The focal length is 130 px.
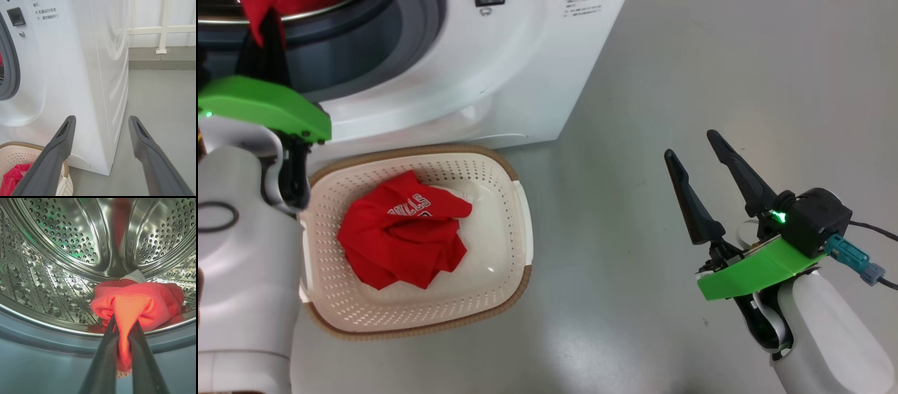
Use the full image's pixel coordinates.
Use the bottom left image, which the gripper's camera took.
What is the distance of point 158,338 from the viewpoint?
13.9cm

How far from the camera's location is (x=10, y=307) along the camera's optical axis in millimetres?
168

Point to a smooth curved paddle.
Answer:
(115, 260)

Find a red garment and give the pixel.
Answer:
(159,299)

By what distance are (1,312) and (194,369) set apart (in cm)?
20.2

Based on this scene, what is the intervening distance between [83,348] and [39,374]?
47 millimetres

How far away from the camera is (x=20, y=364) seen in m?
0.136

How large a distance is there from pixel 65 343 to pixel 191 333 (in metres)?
0.139

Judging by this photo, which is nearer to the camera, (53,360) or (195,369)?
(195,369)

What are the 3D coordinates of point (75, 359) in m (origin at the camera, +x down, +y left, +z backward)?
(0.069, 0.024, -0.151)

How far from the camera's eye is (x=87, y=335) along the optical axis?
17.2 centimetres

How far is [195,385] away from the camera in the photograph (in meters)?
0.096

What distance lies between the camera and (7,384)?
0.397ft

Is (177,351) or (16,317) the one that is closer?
(177,351)

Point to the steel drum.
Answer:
(58, 233)

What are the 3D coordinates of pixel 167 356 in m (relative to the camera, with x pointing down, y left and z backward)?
(0.062, -0.071, -0.124)

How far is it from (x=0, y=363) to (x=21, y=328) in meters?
0.040

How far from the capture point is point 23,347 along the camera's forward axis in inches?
5.82

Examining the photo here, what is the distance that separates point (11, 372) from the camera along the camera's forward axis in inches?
5.07
